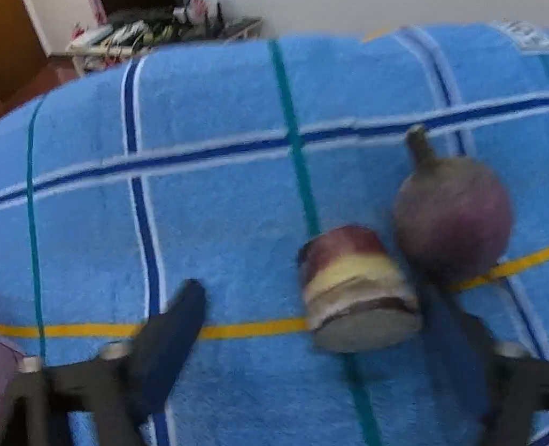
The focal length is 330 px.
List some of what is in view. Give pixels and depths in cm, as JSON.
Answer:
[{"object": "blue checked towel", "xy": [215, 206], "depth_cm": 11.8}]

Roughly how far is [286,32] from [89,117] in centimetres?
129.5

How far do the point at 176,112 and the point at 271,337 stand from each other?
9.0 cm

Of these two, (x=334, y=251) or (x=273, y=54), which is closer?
(x=334, y=251)

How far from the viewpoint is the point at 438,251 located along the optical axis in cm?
8.3

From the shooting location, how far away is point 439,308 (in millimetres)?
82

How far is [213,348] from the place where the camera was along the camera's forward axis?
10.6 cm

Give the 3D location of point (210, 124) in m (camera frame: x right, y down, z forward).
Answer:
(-0.024, -0.036, 0.117)

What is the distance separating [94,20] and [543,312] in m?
2.915

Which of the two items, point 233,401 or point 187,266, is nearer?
point 233,401

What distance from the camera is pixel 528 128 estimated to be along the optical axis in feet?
0.322

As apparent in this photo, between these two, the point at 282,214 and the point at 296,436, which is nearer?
the point at 296,436

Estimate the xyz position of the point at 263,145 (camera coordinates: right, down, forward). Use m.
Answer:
(-0.004, -0.027, 0.115)

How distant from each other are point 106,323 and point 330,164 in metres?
0.107

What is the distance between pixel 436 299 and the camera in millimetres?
85

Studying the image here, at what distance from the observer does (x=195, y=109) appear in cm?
11.8

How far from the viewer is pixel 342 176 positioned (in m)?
0.111

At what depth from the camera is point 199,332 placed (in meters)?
0.104
